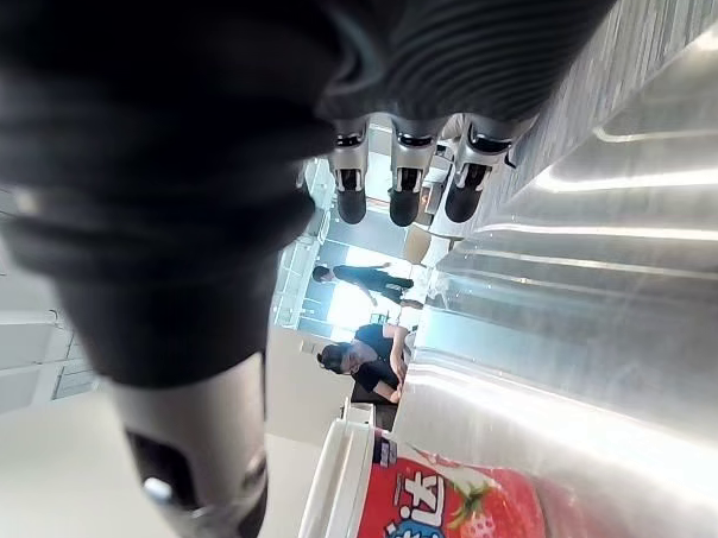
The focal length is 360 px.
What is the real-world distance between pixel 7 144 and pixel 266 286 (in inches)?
1.47

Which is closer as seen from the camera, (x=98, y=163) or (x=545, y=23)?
(x=98, y=163)

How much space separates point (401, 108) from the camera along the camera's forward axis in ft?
0.30

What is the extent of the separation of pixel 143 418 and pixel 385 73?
79 mm

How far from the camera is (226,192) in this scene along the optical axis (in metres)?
0.05

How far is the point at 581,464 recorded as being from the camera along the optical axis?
0.14 metres

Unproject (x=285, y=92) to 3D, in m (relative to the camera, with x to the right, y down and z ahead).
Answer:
(-0.010, -0.024, 0.049)

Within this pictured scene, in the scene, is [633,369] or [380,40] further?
[633,369]

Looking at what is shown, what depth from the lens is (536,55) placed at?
74mm

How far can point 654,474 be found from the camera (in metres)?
0.11

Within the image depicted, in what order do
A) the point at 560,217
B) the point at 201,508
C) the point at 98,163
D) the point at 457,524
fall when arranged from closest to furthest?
1. the point at 98,163
2. the point at 201,508
3. the point at 457,524
4. the point at 560,217

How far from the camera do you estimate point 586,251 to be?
0.626 ft

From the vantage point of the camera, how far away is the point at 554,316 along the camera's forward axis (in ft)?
0.67

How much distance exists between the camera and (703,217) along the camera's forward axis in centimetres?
12.3

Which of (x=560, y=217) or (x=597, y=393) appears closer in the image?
(x=597, y=393)

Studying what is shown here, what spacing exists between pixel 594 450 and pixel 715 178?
106mm

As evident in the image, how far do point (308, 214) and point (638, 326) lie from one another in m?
0.14

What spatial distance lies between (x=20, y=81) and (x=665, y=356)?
169 millimetres

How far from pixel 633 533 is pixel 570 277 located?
0.12m

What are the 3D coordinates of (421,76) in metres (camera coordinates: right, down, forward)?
(0.013, -0.042, 0.080)

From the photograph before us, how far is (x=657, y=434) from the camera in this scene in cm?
11.4

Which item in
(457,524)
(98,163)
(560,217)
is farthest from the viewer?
(560,217)

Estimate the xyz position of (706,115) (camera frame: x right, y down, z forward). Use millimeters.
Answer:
(130, -57, 138)
